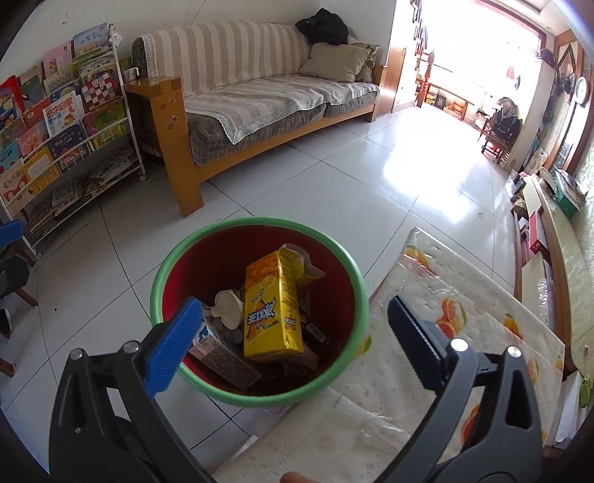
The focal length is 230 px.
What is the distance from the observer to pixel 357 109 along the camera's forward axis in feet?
4.945

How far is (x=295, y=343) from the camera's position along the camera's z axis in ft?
0.727

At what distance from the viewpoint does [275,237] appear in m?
0.328

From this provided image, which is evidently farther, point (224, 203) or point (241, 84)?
point (241, 84)

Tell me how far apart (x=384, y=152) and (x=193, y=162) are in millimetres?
1307

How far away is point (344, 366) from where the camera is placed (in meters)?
0.190

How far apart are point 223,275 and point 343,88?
1.498 m

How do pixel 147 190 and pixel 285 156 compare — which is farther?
pixel 285 156

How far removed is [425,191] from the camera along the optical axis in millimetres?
1243

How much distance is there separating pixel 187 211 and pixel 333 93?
3.651 feet

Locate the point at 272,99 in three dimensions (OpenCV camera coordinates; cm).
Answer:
(-11.1, -64.1, 96.3)

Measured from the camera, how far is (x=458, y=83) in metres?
2.698

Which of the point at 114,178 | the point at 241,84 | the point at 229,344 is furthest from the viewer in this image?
the point at 241,84

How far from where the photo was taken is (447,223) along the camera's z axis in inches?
42.08

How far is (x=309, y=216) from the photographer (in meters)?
1.002

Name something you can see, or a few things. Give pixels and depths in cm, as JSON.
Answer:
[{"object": "wooden sofa", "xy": [260, 112], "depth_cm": 90.0}, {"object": "blue-and-white carton", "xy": [208, 340], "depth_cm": 23.2}, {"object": "yellow drink carton", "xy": [271, 312], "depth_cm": 23.6}, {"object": "fruit-patterned cloth", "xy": [446, 316], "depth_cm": 25.8}]

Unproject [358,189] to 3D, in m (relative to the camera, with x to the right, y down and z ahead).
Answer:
(0.331, -0.228, 1.165)

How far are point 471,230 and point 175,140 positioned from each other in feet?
5.068
